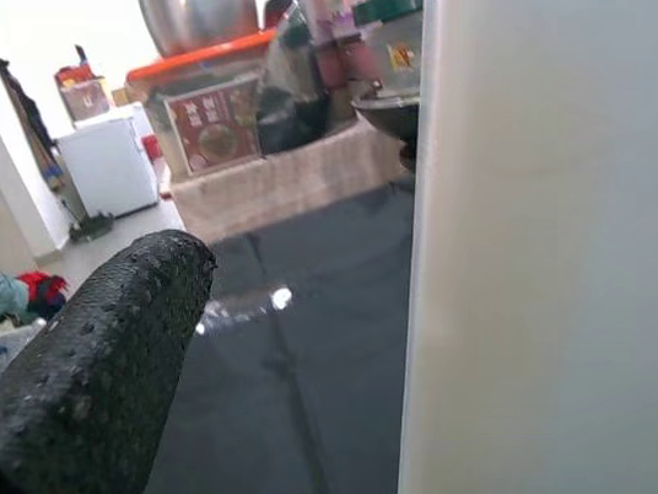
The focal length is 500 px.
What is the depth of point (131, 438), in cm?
6.8
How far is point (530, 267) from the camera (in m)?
0.07
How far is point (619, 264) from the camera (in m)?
0.06
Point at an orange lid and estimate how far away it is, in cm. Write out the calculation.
Position in the image: (143, 76)
Edge pixels: (128, 82), (275, 30)
Size in pixels = sqrt((275 - 128)^2 + (82 - 30)^2) = 156 px
Actual size: about 35.6 cm
Depth = focal length * actual size / size in pixels = 500 * 35.6 / 156 = 114.1 cm
